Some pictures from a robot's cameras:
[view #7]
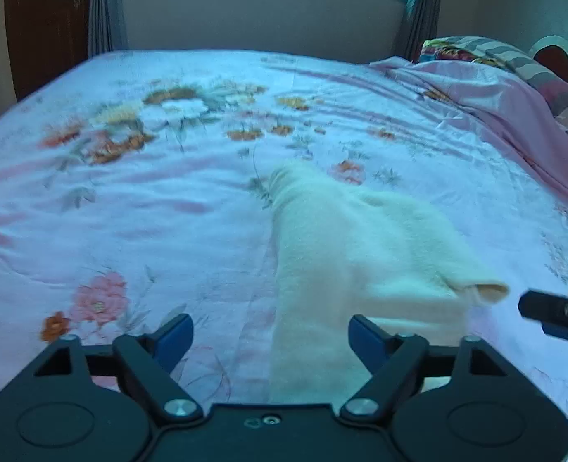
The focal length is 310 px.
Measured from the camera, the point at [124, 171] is 37.4 centimeters away.
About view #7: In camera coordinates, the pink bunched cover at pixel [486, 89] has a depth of 65.7 centimeters.
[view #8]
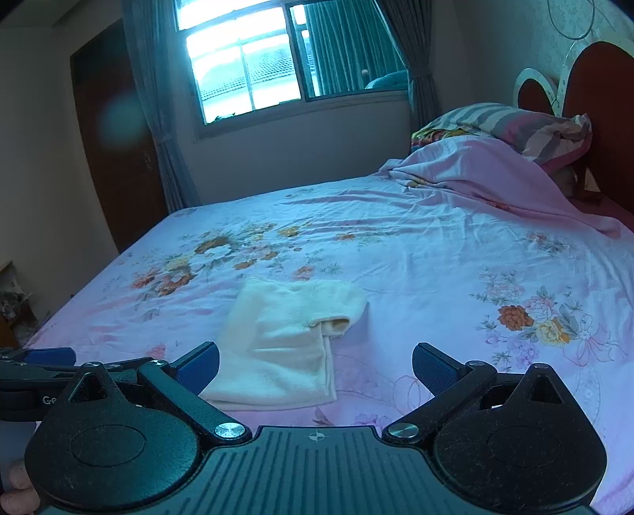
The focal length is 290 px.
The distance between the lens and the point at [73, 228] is 199.9 centimeters.
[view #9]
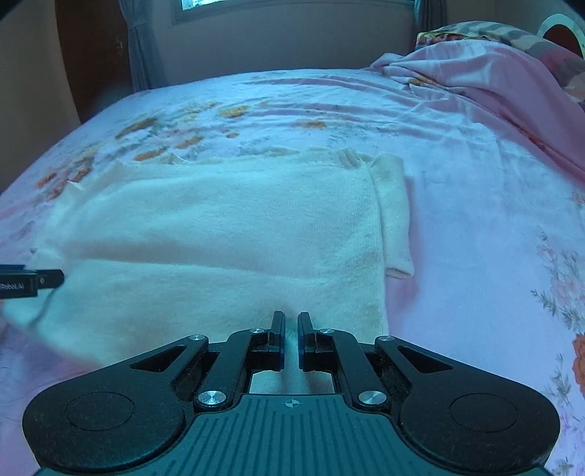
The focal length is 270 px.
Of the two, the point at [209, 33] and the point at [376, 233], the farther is the point at [209, 33].
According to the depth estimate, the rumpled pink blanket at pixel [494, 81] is 37.2 centimeters from the camera.
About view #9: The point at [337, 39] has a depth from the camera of 127.6 centimeters.
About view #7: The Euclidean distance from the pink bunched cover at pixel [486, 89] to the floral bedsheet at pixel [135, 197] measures 88.8 centimeters.
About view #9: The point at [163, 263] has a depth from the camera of 20.8 centimeters.
